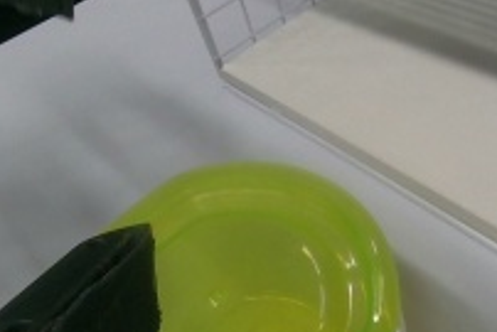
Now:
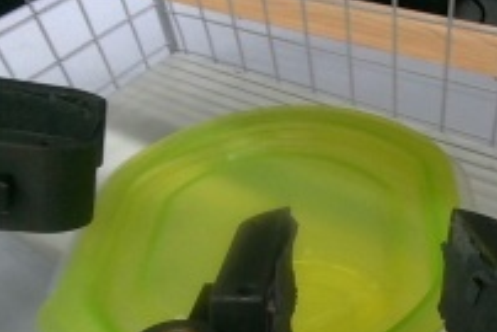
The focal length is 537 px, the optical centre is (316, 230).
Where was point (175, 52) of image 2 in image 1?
out of view
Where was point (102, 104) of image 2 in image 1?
moved
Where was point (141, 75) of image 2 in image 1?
out of view
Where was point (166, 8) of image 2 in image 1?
out of view
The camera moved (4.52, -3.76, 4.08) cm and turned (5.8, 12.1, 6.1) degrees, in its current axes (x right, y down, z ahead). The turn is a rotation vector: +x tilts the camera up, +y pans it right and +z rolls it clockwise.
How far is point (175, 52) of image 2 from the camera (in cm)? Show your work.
Same point in image 1: out of view, so can't triangulate
Depth ≈ 34.4 cm
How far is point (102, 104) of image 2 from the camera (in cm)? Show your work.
Same point in image 1: it moved, so can't triangulate
Depth ≈ 16.6 cm
